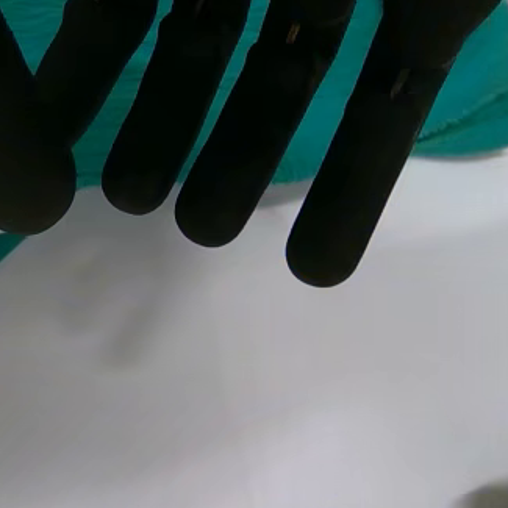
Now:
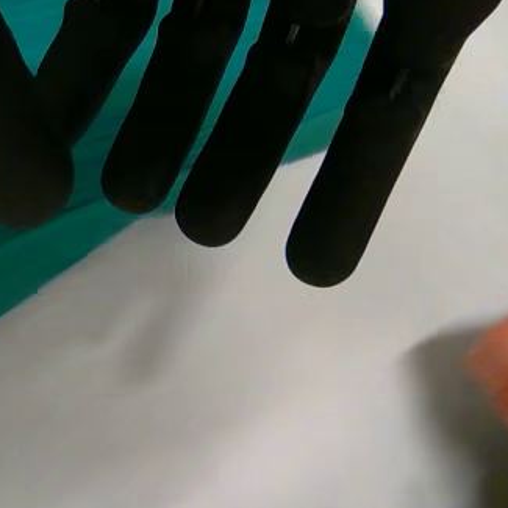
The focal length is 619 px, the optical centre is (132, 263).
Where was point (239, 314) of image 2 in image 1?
[317, 443]
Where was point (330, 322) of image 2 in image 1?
[396, 461]
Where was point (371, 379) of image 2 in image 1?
out of view
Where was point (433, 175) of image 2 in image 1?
out of view
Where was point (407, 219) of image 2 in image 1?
[486, 372]
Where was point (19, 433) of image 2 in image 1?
out of view
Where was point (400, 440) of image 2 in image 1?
out of view
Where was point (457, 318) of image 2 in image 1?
out of view
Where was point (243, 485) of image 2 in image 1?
out of view
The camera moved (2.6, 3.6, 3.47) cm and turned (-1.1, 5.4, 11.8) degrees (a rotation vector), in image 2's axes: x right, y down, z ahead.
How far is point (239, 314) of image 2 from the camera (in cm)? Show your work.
In image 1: (317, 443)
Lens distortion: small
With the camera's turn undone = (317, 443) rotated by (1.1, -5.4, -11.8) degrees = (285, 391)
Shift in y = 391 - 314 = 77 px
Pixels from centre = 391 - 263 = 128 px
Depth = (focal length · move down - pixels from centre · move ahead) / shift = (619 · 3.6 - 128 · 3.47) / 77 = (2228.4 - 444.16) / 77 = 1784.24 / 77 = 23.2 cm
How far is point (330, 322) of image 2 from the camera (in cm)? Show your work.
In image 1: (396, 461)
Lens distortion: small
With the camera's turn undone = (396, 461) rotated by (1.1, -5.4, -11.8) degrees = (360, 391)
Shift in y = 391 - 322 = 69 px
Pixels from centre = 391 - 263 = 128 px
Depth = (focal length · move down - pixels from centre · move ahead) / shift = (619 · 3.6 - 128 · 3.47) / 69 = (2228.4 - 444.16) / 69 = 1784.24 / 69 = 25.9 cm
